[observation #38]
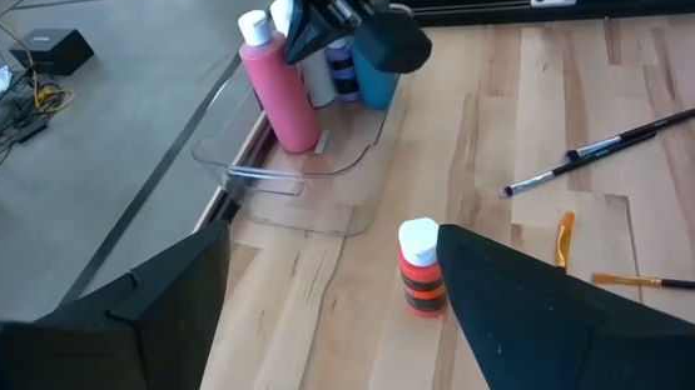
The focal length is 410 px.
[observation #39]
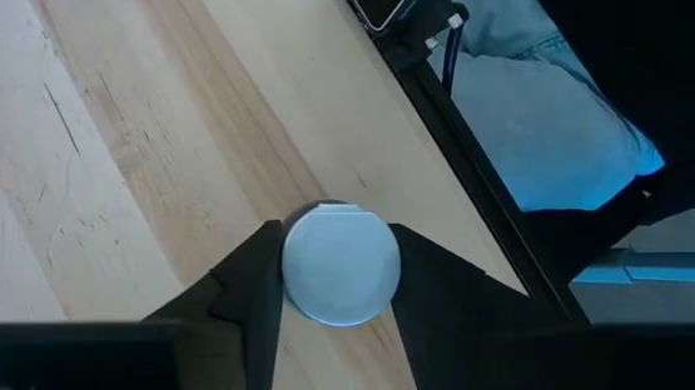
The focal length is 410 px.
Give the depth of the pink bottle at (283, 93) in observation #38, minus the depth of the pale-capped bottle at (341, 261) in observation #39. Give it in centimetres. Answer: 33 centimetres
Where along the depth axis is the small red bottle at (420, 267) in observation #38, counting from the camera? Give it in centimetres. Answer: 27 centimetres
